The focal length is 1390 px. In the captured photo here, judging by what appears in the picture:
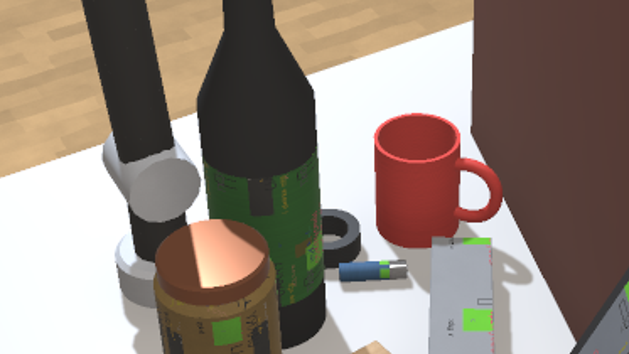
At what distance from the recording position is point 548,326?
3.218ft

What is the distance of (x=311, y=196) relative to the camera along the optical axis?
0.918 metres

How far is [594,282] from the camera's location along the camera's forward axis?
0.904 meters

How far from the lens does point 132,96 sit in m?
0.918

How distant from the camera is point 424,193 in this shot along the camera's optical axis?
1026mm

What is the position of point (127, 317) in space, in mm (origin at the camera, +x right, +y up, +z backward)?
(-134, -101, -1012)

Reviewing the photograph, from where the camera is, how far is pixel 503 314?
0.993m

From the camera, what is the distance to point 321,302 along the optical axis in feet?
3.215

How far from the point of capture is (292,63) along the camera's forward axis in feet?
2.869
